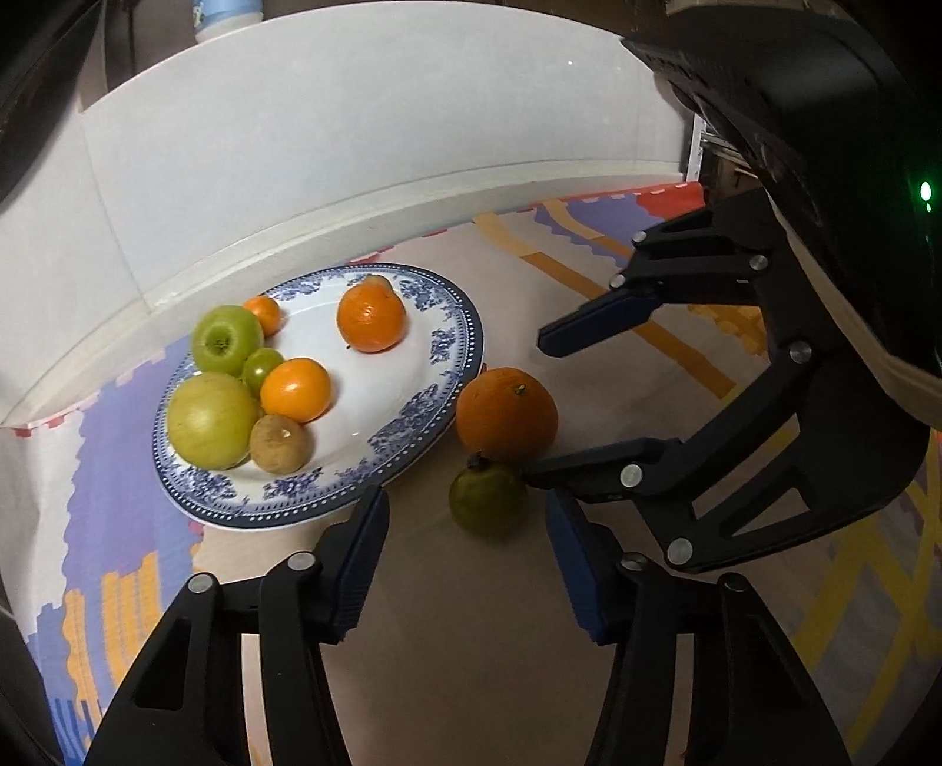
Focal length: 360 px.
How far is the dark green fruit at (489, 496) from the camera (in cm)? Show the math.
Real span ≈ 2.7 cm
Edge pixels: (475, 534), (502, 465)
Span in the image = √((502 - 475)² + (534 - 465)²) = 74 px
Depth = focal length × real span / span in the image = 360 × 2.7 / 74 = 13.1 cm
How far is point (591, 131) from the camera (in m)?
0.33
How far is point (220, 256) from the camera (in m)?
0.23
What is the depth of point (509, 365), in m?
0.20
